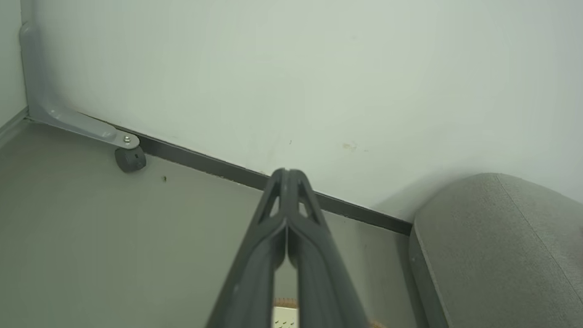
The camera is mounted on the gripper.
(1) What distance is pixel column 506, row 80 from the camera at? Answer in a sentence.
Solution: Looking through the camera, pixel column 506, row 80 is about 580 mm away.
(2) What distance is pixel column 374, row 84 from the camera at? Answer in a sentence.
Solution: Looking through the camera, pixel column 374, row 84 is about 593 mm away.
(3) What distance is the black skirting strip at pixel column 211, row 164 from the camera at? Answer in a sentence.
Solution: Looking through the camera, the black skirting strip at pixel column 211, row 164 is about 730 mm away.
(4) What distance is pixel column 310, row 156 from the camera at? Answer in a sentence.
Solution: Looking through the camera, pixel column 310, row 156 is about 714 mm away.
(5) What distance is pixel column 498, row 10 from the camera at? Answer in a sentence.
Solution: Looking through the camera, pixel column 498, row 10 is about 501 mm away.
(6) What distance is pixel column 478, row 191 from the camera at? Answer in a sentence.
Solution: Looking through the camera, pixel column 478, row 191 is about 635 mm away.
